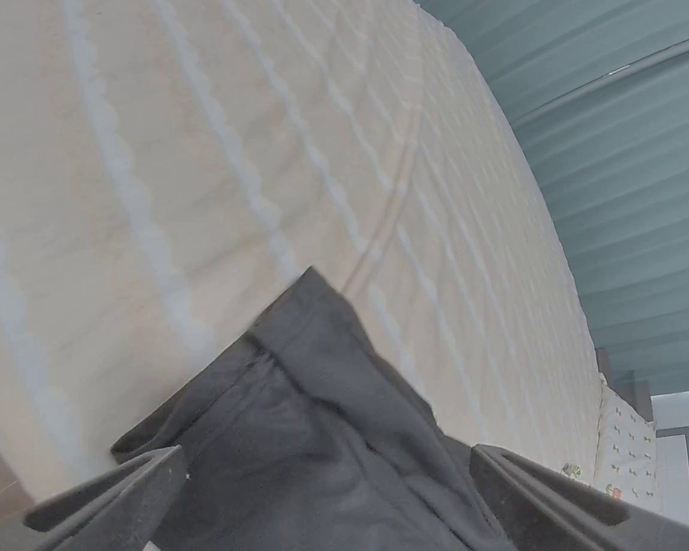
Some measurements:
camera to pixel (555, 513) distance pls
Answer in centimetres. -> 5 centimetres
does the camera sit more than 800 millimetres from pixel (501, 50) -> Yes
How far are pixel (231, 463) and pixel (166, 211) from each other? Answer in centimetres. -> 14 centimetres
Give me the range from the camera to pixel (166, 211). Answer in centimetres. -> 16 centimetres
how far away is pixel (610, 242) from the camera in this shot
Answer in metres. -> 1.24 metres
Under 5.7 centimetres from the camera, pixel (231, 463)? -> No
